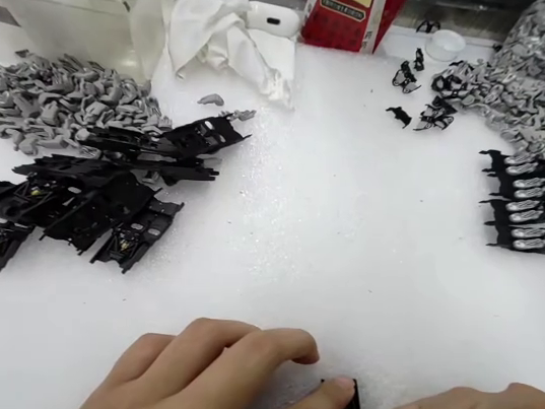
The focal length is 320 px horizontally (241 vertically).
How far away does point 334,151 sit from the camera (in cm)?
23.6

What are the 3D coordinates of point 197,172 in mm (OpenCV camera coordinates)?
(-41, -21, 186)

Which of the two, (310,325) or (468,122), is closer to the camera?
(310,325)

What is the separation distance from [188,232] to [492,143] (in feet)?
0.786

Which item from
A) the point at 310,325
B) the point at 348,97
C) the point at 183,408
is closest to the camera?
the point at 183,408

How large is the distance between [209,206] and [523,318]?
212 millimetres

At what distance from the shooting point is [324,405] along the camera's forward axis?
0.117 meters

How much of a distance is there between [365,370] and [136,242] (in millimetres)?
152

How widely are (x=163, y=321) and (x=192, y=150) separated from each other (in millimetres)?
123

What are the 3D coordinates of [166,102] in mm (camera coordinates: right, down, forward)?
(-68, -83, 233)

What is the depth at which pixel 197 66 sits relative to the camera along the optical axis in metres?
0.250

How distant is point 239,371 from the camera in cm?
10.2

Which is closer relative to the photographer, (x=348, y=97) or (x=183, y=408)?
(x=183, y=408)

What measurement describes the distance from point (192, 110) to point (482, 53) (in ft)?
0.946

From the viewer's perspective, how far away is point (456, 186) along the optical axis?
0.772ft

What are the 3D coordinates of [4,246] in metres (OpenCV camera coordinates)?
(-0.132, 0.028, 0.157)

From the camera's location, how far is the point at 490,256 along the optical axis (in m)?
0.206

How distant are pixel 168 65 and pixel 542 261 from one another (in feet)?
0.993

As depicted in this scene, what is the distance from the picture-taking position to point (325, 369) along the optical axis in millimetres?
151

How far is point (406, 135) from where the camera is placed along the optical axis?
0.830 feet

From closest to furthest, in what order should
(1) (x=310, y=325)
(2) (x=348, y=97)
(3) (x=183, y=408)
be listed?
1. (3) (x=183, y=408)
2. (1) (x=310, y=325)
3. (2) (x=348, y=97)

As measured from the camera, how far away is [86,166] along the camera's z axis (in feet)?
0.544
